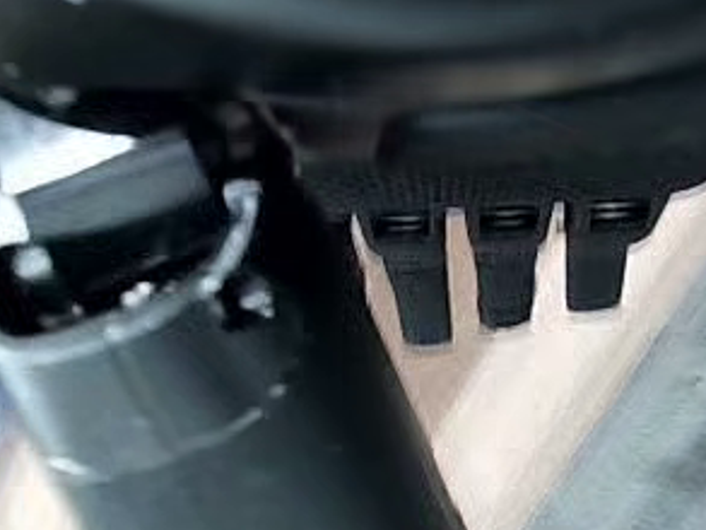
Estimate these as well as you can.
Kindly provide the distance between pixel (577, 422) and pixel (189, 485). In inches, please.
26.0 in
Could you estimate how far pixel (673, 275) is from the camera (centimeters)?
65.7 cm
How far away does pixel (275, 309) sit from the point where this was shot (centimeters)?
6.9 cm
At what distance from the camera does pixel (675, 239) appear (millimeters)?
643 mm
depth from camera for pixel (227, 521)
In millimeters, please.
71 mm
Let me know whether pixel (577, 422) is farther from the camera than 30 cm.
yes
